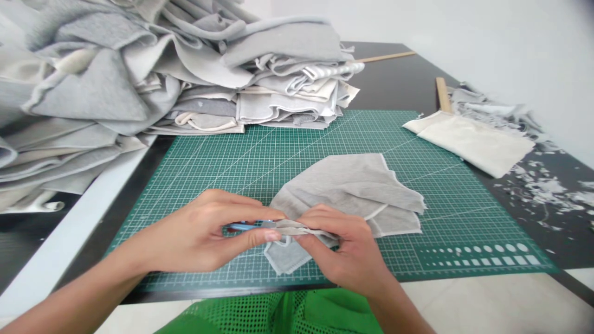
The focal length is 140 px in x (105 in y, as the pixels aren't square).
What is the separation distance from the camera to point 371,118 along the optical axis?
0.375 m

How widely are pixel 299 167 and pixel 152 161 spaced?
14.18 inches

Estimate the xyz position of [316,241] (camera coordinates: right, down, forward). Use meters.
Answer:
(0.022, 0.098, 0.139)

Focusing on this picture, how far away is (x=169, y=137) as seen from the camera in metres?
0.343

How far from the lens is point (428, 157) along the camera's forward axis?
0.307 metres

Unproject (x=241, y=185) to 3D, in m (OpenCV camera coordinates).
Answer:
(-0.092, 0.046, 0.250)

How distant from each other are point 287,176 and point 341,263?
173 millimetres

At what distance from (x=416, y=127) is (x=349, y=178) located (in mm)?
263

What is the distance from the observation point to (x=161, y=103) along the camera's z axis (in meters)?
0.258

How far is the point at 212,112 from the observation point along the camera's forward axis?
0.297 meters

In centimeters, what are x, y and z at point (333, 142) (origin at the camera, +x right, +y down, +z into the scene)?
(8.9, -6.9, 31.8)

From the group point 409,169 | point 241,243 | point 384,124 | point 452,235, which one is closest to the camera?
point 241,243

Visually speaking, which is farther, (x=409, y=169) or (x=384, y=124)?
(x=384, y=124)

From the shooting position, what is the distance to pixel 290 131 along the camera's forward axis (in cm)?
33.4

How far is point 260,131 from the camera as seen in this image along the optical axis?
0.330m

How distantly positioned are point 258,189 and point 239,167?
0.069m

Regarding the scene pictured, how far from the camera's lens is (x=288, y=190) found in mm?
227

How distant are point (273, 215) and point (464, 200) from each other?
13.61 inches

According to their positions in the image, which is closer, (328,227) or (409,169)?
(328,227)

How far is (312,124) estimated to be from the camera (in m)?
0.336

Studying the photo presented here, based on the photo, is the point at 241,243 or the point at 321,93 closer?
the point at 241,243

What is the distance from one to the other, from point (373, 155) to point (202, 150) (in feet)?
1.147

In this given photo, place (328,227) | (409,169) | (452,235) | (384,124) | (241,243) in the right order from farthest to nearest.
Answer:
(384,124) > (409,169) > (452,235) > (328,227) > (241,243)
